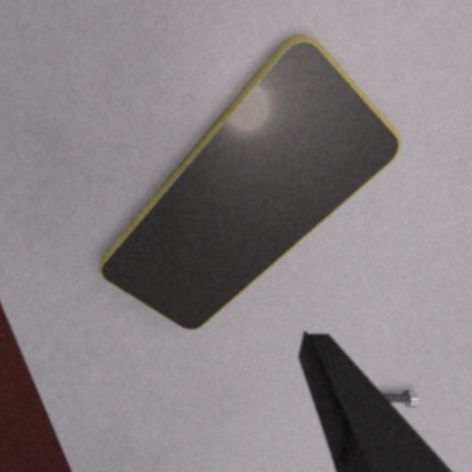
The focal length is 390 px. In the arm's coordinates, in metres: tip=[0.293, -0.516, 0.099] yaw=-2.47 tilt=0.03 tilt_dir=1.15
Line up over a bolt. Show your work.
Bolt: at (404, 398)
Going straight down, the gripper lands at: (166, 216)
Error right in the image ≈ 0.159 m
Error up in the image ≈ -0.136 m
Image right, in the arm's axes = (cos(yaw), sin(yaw)) = (cos(-2.47), sin(-2.47)) = (-0.783, -0.622)
Image up, in the arm's axes = (-sin(yaw), cos(yaw)) = (0.622, -0.783)
Move = error right × image right + error up × image up = 0.159 × (-0.783, -0.622) + (-0.136) × (0.622, -0.783) = (-0.209, 0.008) m
Target = tip + move = (0.293, -0.516) + (-0.209, 0.008) = (0.084, -0.508) m
Length of the move = √((-0.209)² + 0.008²) = 0.209 m
Lined up before the move (within 0.02 m)? 0.209 ≥ 0.02, so no
